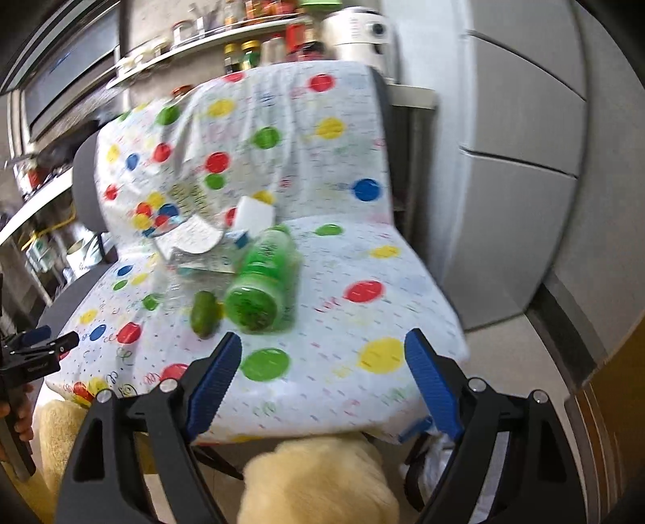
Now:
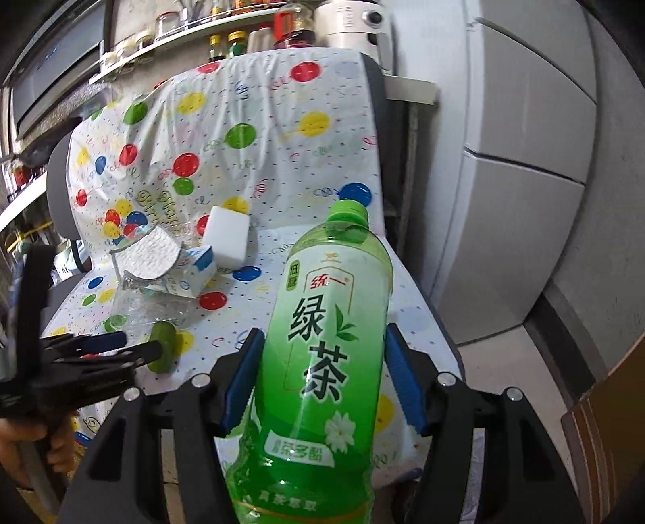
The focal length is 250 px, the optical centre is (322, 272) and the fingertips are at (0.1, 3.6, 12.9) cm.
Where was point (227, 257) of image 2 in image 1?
[258, 241]
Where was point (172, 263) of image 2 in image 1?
[215, 241]
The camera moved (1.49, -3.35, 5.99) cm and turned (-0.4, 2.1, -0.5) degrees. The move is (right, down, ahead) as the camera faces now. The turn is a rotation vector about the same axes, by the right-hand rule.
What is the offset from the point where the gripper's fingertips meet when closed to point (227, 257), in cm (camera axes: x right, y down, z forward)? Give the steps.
Match in image 1: (258, 241)
Lens distortion: too large to triangulate
Estimated depth ≈ 34.2 cm
Right of the camera ≈ -13.7 cm
Down from the camera ≈ -2.1 cm
Offset = (right, down, depth) - fingertips = (-13.7, -2.1, 34.2) - (0.1, 3.6, 12.9) = (-13.8, -5.7, 21.3) cm
Between the fingers? no
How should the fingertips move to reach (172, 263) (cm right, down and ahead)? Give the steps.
Match in image 1: (215, 241)
Lens distortion: too large to triangulate
Estimated depth ≈ 24.0 cm
Right of the camera ≈ -16.5 cm
Down from the camera ≈ -1.0 cm
Offset = (right, down, depth) - fingertips = (-16.5, -1.0, 24.0) - (0.1, 3.6, 12.9) = (-16.6, -4.6, 11.1) cm
Between the fingers? no
